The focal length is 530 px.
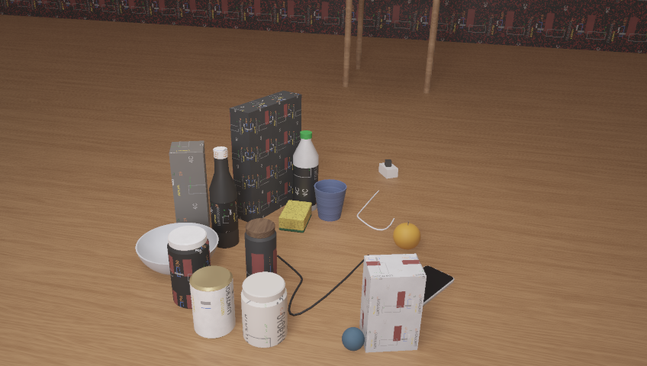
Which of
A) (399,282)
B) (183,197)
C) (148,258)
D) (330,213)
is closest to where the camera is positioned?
(399,282)

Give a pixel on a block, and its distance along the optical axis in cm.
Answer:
[388, 171], 158.0 cm

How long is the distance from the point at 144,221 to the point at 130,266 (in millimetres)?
199

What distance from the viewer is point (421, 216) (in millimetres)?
1377

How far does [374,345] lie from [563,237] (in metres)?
0.641

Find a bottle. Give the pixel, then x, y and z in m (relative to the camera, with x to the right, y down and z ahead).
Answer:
[223, 201], at (-0.218, 0.041, 1.169)

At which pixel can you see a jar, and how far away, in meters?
(186, 260), 0.968 meters

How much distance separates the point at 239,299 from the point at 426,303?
0.366 metres

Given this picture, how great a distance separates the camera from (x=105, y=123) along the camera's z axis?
1977mm

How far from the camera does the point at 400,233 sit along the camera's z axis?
1205mm

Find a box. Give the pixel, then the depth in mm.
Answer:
[391, 302], 883 mm

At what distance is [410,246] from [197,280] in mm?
503

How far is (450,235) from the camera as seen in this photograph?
4.241 ft

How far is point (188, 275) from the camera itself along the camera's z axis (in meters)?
0.982

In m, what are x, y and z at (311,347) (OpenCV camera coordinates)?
(-0.021, 0.287, 0.934)

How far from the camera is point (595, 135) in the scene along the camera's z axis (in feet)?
6.518

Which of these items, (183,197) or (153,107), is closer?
(183,197)

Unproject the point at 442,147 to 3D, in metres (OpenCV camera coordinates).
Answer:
(0.410, -0.122, 1.835)

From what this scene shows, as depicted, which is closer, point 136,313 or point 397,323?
point 397,323

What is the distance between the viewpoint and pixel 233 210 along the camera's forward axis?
1190 millimetres

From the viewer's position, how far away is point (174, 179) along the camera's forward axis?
119.3 centimetres
